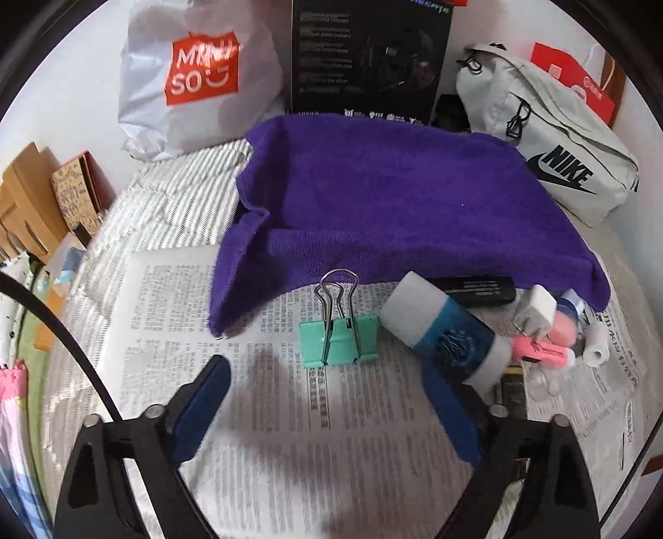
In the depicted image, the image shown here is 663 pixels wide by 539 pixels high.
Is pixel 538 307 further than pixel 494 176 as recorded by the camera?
No

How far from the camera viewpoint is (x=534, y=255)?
14.1 cm

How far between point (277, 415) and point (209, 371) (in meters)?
0.047

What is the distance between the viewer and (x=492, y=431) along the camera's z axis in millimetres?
57

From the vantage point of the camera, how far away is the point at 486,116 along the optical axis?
0.254 metres

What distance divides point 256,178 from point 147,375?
15.6 centimetres

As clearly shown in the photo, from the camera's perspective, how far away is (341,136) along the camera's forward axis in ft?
0.831

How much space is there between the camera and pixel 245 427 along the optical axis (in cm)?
11.3

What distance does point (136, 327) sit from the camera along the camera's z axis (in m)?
0.137

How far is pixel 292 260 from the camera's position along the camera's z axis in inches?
5.54

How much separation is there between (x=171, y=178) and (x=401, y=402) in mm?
315

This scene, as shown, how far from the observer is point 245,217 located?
0.448ft

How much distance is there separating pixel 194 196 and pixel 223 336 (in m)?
0.157

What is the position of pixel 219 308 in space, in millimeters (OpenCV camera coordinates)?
(-55, 10, 121)

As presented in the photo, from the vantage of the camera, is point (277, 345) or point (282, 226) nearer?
point (277, 345)

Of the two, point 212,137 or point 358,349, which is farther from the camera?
point 212,137

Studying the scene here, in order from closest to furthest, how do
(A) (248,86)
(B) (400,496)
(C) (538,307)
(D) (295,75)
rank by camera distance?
1. (B) (400,496)
2. (C) (538,307)
3. (A) (248,86)
4. (D) (295,75)

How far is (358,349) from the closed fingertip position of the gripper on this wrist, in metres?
0.017

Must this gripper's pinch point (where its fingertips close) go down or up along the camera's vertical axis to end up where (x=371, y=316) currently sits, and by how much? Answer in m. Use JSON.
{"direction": "up", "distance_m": 0.020}

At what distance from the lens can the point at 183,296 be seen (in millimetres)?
153

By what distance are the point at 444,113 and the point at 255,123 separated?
32.5 cm

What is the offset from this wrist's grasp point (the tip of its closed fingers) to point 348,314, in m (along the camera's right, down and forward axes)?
(0.013, -0.019, 0.021)

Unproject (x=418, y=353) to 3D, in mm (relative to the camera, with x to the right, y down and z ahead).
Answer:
(49, 35, 128)

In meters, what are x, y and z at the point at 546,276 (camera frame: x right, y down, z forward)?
(0.185, -0.010, 0.155)

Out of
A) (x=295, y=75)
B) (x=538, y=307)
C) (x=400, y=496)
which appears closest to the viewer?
(x=400, y=496)

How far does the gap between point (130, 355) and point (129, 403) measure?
0.032m

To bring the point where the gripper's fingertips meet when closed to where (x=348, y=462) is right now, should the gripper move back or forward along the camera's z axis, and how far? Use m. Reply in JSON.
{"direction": "back", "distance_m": 0.026}
